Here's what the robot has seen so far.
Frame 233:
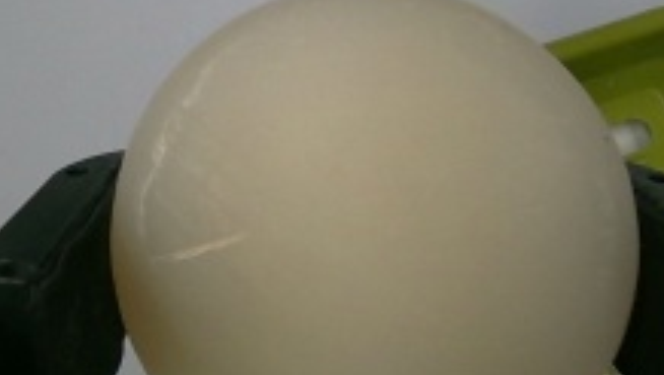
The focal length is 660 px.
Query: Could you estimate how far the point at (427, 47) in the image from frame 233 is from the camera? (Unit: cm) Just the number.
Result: 7
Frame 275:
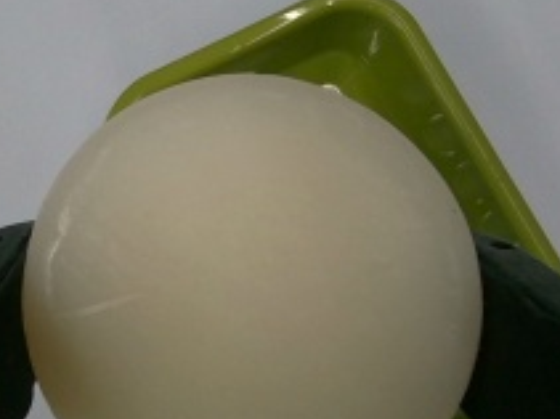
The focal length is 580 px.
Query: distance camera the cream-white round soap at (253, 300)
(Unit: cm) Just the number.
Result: 7
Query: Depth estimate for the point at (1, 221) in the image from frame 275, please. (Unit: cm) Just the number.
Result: 17
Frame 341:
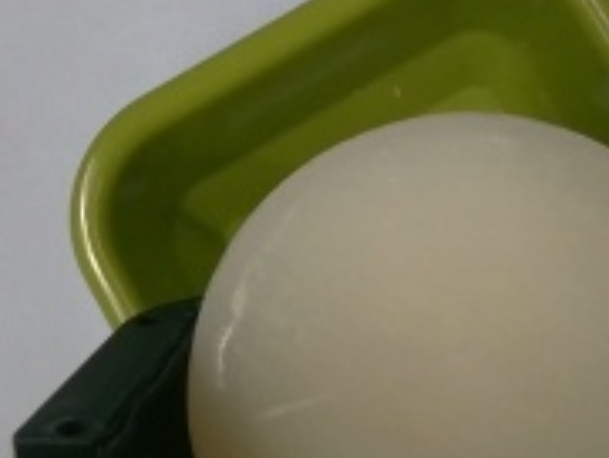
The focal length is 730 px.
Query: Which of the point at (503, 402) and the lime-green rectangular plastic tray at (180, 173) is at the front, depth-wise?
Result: point at (503, 402)
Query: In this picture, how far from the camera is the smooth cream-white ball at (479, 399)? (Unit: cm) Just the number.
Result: 7
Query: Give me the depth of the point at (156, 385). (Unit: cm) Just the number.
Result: 8
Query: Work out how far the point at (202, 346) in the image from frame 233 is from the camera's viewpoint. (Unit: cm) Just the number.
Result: 7
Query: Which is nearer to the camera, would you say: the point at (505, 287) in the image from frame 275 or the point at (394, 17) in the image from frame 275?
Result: point at (505, 287) in the image from frame 275
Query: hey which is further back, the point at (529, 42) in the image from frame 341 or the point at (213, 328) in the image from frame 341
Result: point at (529, 42) in the image from frame 341
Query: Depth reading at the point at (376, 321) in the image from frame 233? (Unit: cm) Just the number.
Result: 7
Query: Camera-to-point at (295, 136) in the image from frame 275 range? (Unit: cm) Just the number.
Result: 7
